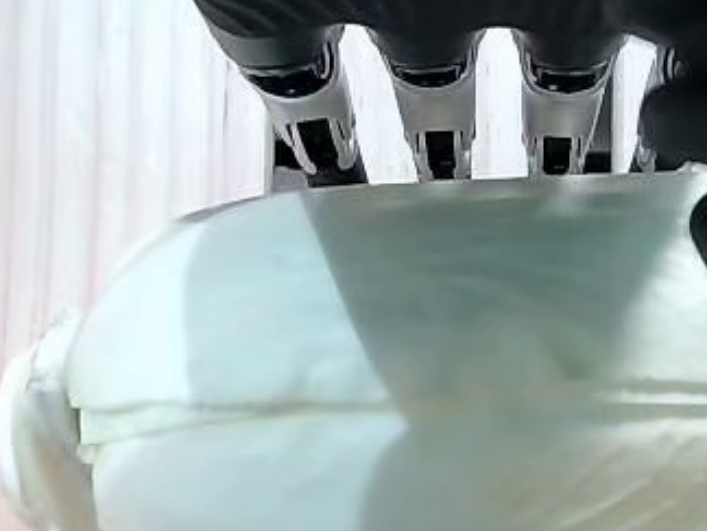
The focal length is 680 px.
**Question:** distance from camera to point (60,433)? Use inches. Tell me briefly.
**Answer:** The camera sees point (60,433) at a depth of 4.7 in.

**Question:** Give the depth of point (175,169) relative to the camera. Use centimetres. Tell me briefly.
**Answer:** From the lens, point (175,169) is about 19.6 cm away.

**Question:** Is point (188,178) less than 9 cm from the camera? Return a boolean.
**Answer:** false

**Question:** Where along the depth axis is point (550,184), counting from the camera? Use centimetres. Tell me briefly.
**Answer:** Relative to the camera, point (550,184) sits at a depth of 10.6 cm.

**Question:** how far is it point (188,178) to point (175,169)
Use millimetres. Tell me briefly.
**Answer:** The real-world distance between point (188,178) and point (175,169) is approximately 4 mm.

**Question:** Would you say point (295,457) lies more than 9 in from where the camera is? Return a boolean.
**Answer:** false

